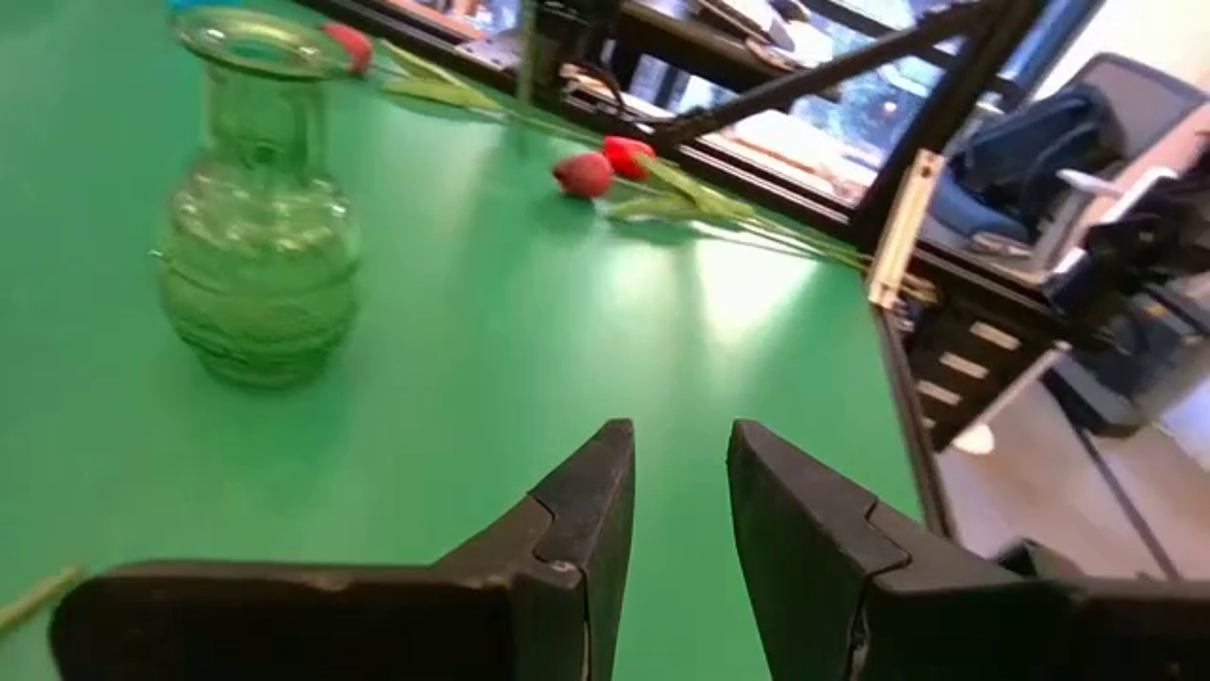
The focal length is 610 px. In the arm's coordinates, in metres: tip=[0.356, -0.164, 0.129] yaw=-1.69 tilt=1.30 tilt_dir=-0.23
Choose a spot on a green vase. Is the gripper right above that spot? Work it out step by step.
Green vase: pixel (254, 201)
Going straight down, the gripper lands: below the image
Error right in the image: about -0.124 m
Error up in the image: about 0.123 m
Image right, in the arm's axes = (cos(yaw), sin(yaw)) = (cos(-1.69), sin(-1.69)) = (-0.119, -0.993)
Image up, in the arm's axes = (-sin(yaw), cos(yaw)) = (0.993, -0.119)
Move = error right * image right + error up * image up = -0.124 * (-0.119, -0.993) + 0.123 * (0.993, -0.119) = (0.137, 0.108) m
Goal = tip + move = (0.356, -0.164) + (0.137, 0.108) = (0.493, -0.056) m
Length of the move = sqrt(0.137^2 + 0.108^2) = 0.174 m
Lined up (within 0.02 m)? 0.174 >= 0.02, so no
